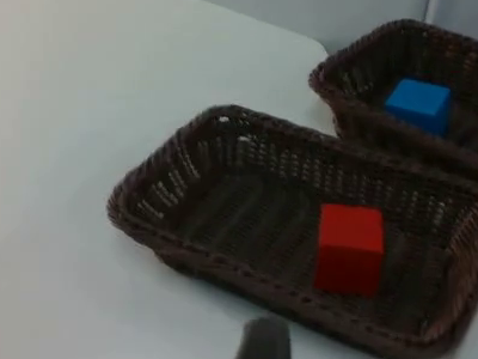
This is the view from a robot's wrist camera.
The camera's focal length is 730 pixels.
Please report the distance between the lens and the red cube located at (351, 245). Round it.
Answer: 0.54 meters
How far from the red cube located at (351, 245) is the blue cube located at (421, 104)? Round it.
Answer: 0.21 meters
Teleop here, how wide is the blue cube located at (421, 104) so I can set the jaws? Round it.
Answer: 0.06 meters
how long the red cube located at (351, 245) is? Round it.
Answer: 0.07 meters
